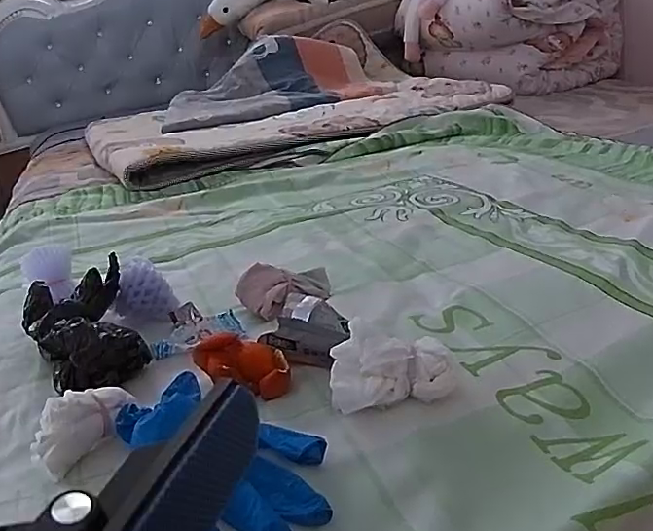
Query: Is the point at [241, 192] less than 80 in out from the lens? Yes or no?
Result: Yes
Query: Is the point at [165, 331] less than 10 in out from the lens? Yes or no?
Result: No
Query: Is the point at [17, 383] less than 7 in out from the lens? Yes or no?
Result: No
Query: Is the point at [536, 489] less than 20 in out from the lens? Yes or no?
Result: Yes
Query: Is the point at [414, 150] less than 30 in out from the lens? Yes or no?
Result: No
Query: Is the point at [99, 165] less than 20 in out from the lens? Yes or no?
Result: No
